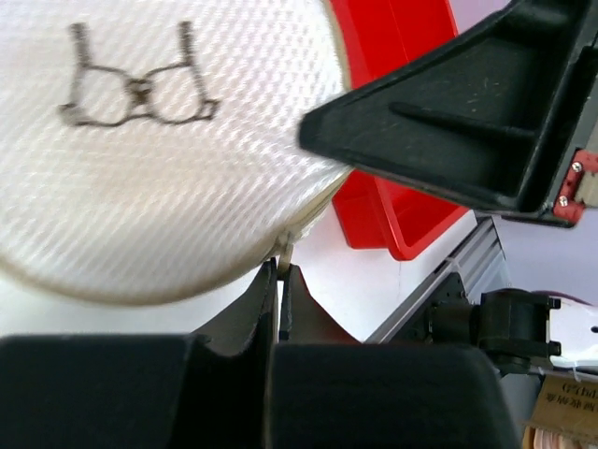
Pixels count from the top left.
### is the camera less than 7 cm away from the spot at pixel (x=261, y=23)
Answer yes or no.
No

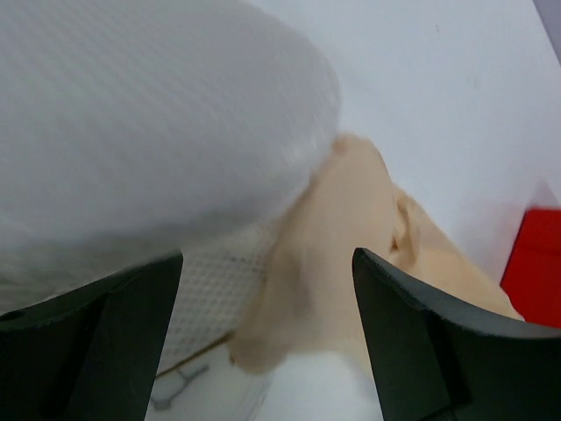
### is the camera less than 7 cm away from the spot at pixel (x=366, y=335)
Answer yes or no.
No

